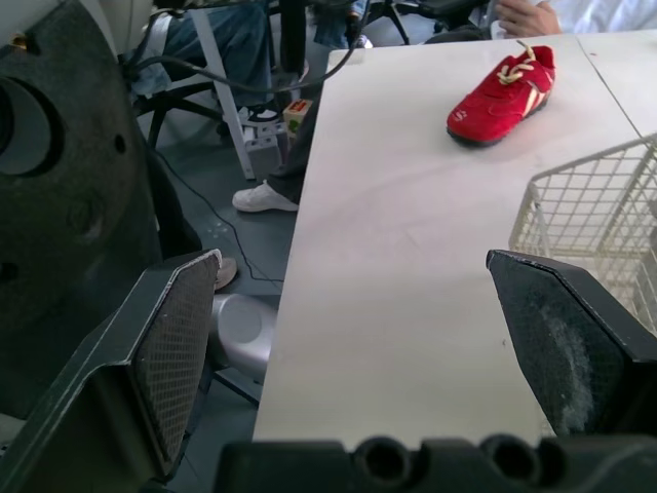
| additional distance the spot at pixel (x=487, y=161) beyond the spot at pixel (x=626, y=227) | 16.9 cm |
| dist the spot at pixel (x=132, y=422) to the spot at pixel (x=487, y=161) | 46.3 cm |
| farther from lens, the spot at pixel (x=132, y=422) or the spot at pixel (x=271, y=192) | The spot at pixel (x=271, y=192) |
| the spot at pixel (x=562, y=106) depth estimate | 51.1 cm |
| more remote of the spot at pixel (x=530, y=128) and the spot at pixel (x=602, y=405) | The spot at pixel (x=530, y=128) |
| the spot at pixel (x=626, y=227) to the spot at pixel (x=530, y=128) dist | 23.9 cm |
